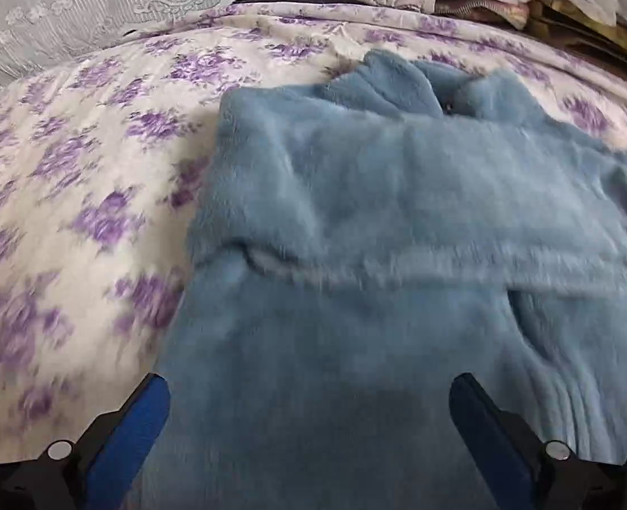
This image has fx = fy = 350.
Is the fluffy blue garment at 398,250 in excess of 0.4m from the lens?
No
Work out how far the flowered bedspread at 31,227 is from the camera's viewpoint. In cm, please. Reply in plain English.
Relative to the camera, the flowered bedspread at 31,227 sits at a depth of 18.4cm.
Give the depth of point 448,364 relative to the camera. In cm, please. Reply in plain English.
Along the camera's viewing axis, point 448,364 is 12.7cm out.
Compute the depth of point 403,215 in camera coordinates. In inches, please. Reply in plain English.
The estimated depth of point 403,215 from the camera is 6.2in.
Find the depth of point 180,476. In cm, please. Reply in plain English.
From the viewpoint of this photo, point 180,476 is 10.3cm away.
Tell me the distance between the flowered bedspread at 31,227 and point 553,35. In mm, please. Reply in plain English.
Measured point to point, the flowered bedspread at 31,227 and point 553,35 are 702mm apart.
